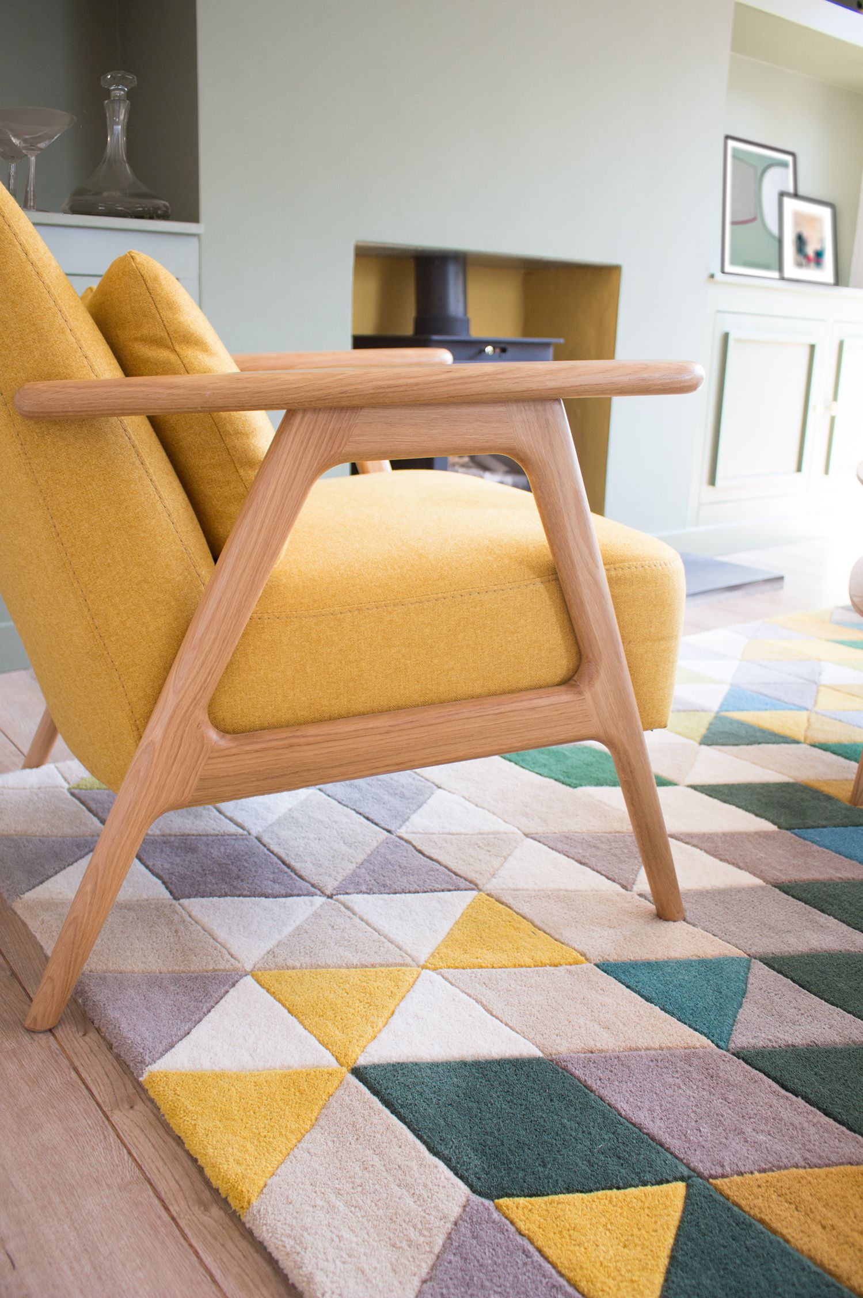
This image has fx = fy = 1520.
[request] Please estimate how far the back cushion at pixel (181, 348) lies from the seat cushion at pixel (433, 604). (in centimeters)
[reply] Around 39.7cm.
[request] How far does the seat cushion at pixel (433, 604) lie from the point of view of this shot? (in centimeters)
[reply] Around 168.0cm.
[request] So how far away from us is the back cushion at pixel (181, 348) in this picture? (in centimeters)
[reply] Around 167.4cm.
